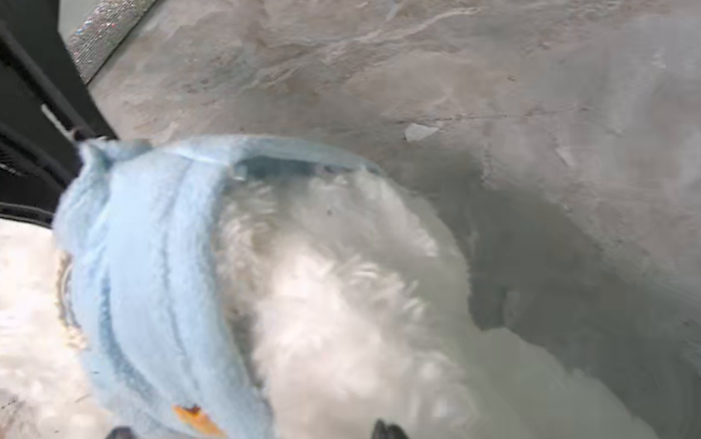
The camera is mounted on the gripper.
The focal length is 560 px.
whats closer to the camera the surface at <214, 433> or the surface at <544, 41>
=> The surface at <214, 433>
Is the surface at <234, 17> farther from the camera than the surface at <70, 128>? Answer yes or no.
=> Yes
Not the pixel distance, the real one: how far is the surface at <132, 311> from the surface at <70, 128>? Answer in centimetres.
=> 5.2cm
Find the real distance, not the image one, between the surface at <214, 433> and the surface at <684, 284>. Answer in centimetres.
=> 22.9cm
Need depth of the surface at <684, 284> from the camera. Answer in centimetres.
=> 29.0cm
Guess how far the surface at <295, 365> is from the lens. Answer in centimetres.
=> 13.0cm
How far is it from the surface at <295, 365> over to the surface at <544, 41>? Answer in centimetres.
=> 32.1cm
